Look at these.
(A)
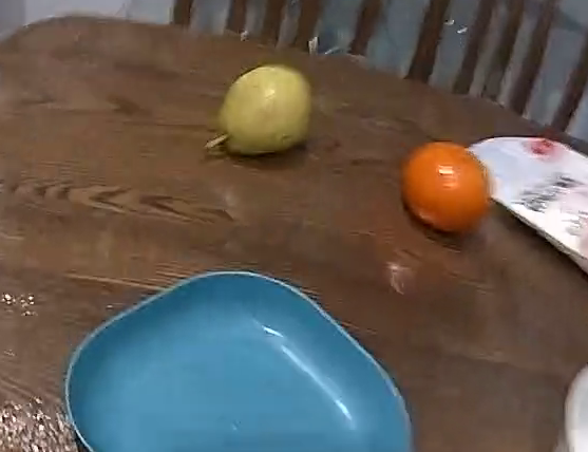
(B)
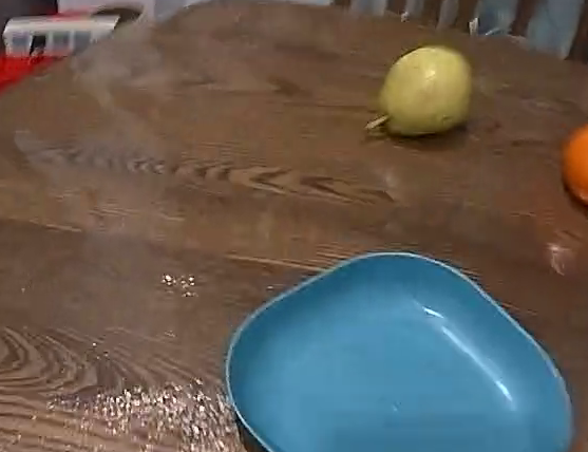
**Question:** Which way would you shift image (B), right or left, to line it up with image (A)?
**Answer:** left

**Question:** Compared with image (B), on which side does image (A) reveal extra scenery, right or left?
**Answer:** right

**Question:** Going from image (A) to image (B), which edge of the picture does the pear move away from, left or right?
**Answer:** left

